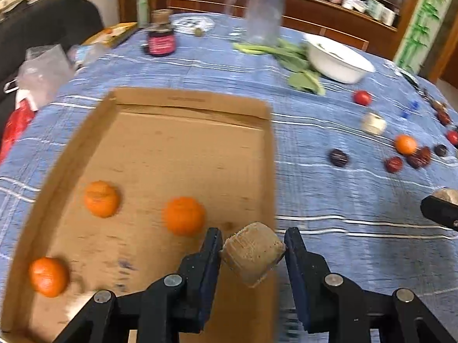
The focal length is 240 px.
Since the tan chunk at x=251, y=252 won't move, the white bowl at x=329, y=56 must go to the left in the image to meet it.
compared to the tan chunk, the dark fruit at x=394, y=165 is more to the right in this shot.
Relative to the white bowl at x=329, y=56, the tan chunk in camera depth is closer.
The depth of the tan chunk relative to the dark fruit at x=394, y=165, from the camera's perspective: closer.
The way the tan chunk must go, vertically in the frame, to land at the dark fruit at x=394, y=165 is up.
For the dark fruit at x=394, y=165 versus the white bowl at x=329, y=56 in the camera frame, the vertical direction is down.
